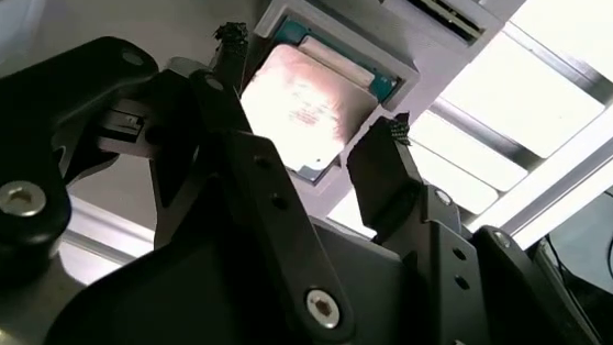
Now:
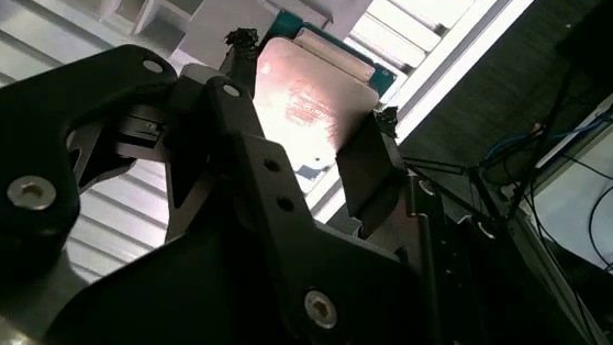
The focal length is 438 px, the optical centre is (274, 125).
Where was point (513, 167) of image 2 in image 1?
hidden
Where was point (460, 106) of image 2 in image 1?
hidden
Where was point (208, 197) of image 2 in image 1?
on the gripper
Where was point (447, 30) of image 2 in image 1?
[538, 158]
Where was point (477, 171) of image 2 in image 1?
hidden
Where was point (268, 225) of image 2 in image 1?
on the gripper
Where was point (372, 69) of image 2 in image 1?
moved
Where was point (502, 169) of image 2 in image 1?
hidden
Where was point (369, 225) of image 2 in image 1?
on the gripper
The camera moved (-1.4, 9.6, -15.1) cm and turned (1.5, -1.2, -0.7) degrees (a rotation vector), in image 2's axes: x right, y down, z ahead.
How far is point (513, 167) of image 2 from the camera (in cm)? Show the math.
Same point in image 1: hidden, so can't triangulate
Depth ~ 132.7 cm
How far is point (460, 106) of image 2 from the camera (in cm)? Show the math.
Same point in image 1: hidden, so can't triangulate
Depth ~ 132.0 cm
